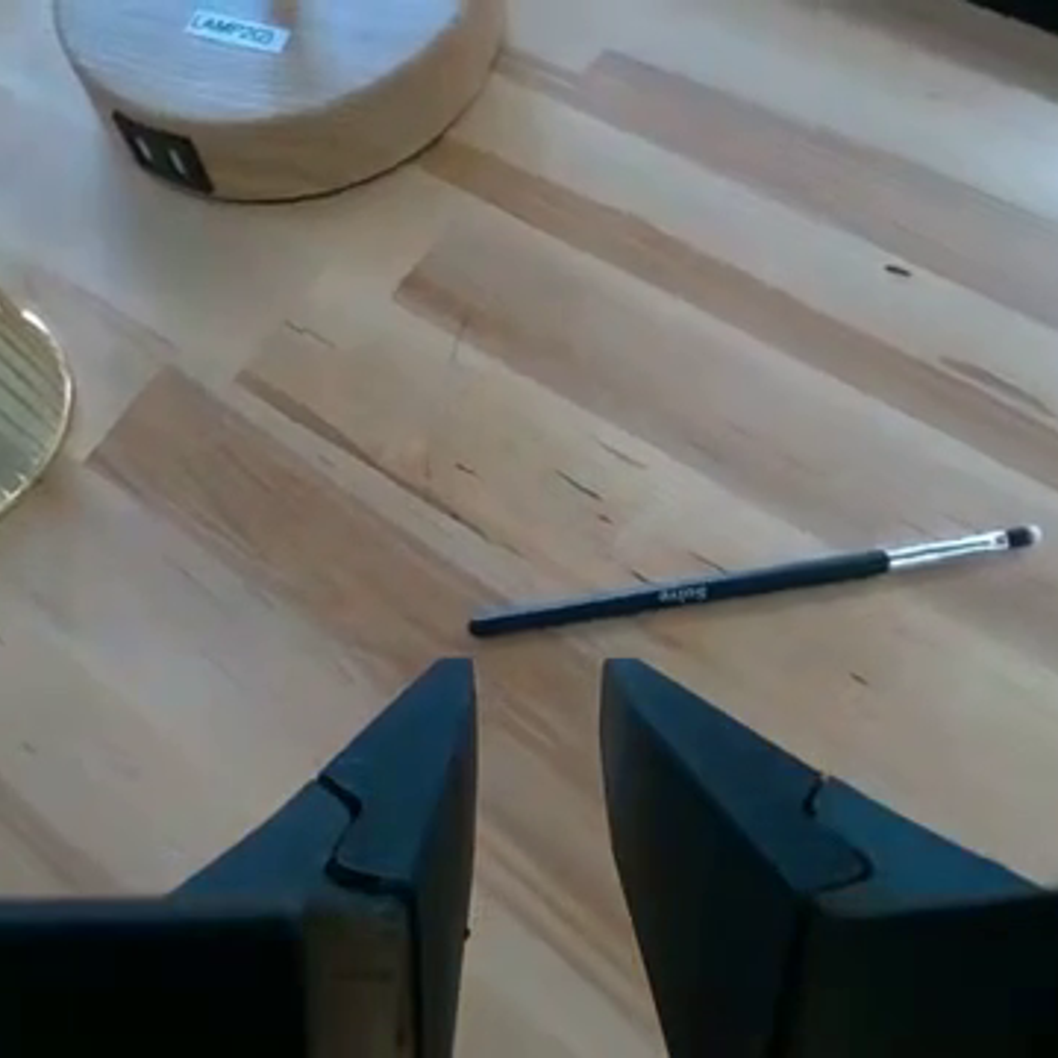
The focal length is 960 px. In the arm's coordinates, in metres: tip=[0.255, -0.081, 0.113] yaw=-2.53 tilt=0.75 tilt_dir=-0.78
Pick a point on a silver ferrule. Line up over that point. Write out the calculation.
Silver ferrule: pixel (909, 556)
Spot straight below the gripper: (597, 805)
Offset right in the picture ≈ 0.082 m
Offset up in the picture ≈ 0.060 m
Picture right, in the arm's axes = (cos(yaw), sin(yaw)) = (cos(-2.53), sin(-2.53)) = (-0.819, -0.574)
Picture up, in the arm's axes = (-sin(yaw), cos(yaw)) = (0.574, -0.819)
Move = offset right × picture right + offset up × picture up = 0.082 × (-0.819, -0.574) + 0.060 × (0.574, -0.819) = (-0.033, -0.096) m
New position = tip + move = (0.255, -0.081) + (-0.033, -0.096) = (0.222, -0.177) m
Distance to move = √((-0.033)² + (-0.096)²) = 0.102 m
Lined up before moving (within 0.02 m)? 0.102 ≥ 0.02, so no
